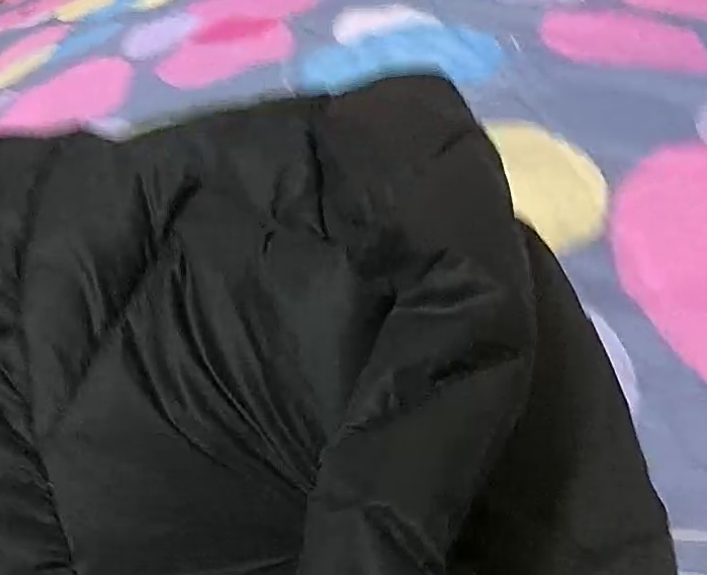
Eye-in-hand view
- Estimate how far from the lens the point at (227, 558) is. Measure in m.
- 0.148 metres.
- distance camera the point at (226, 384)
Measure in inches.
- 6.6 inches.
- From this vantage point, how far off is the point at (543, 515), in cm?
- 13.5 centimetres.
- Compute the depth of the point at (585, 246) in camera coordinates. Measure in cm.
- 25.6 centimetres.
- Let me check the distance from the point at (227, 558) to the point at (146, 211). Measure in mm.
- 114 millimetres.
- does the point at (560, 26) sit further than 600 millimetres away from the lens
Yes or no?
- No.
